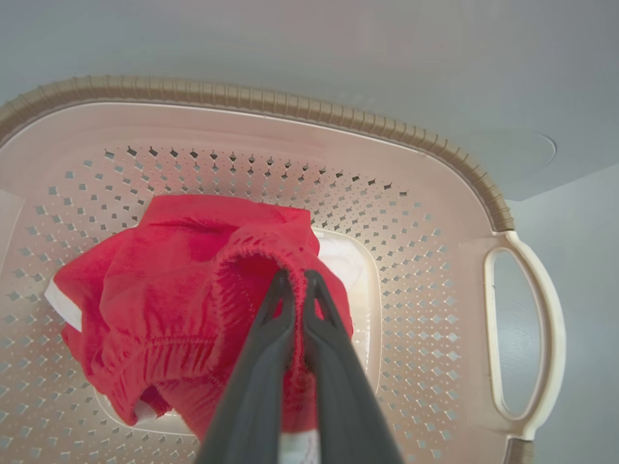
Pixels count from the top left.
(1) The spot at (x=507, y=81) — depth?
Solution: About 210 millimeters.
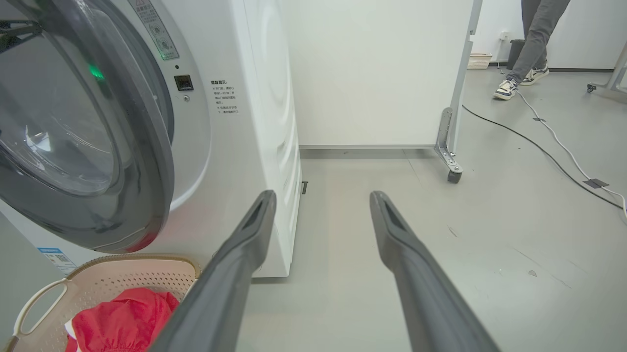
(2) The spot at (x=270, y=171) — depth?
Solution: About 415 millimeters.
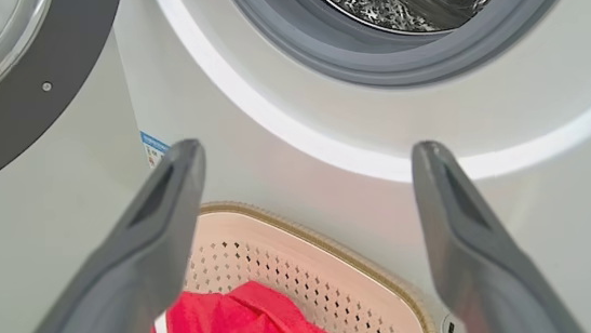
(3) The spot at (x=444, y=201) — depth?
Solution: About 92 millimeters.
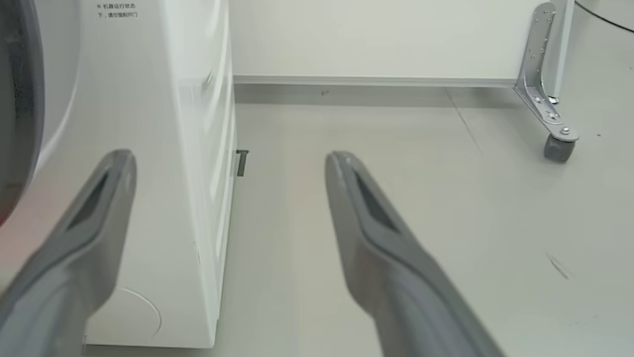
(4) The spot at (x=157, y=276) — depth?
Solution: About 476 millimeters.
